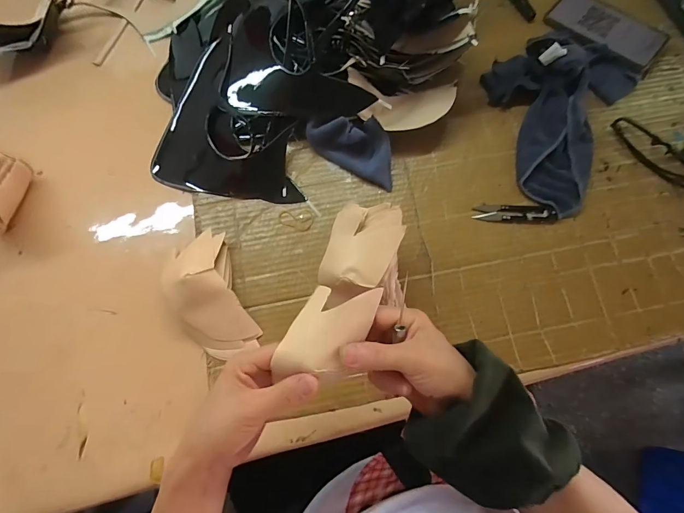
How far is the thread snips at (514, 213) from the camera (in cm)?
47.6
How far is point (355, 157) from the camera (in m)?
0.472
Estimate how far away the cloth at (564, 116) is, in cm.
48.8
